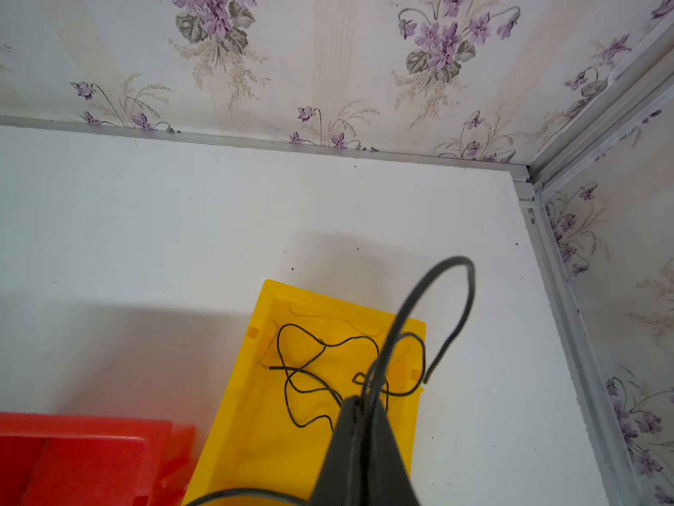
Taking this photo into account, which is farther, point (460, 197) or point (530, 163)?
point (530, 163)

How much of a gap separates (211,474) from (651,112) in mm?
505

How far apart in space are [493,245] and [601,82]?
0.723 ft

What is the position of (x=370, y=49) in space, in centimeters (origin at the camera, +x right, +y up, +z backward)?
(3.5, 19.2, -28.5)

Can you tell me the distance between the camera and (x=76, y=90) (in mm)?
319

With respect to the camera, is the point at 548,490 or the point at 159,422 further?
the point at 548,490

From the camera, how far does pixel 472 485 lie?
234 millimetres

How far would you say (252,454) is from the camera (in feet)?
0.73

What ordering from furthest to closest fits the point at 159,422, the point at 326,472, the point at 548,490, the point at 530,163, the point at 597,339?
the point at 530,163 → the point at 597,339 → the point at 548,490 → the point at 159,422 → the point at 326,472

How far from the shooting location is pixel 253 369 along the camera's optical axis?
0.634ft

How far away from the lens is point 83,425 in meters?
0.16

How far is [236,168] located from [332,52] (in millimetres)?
154

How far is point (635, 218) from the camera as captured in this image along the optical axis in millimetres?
301

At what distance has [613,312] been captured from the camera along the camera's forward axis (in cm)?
32.0

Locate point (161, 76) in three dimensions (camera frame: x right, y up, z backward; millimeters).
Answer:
(-181, 171, -306)

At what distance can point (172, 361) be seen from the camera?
0.811 feet

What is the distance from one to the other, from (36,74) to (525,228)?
55.9 centimetres
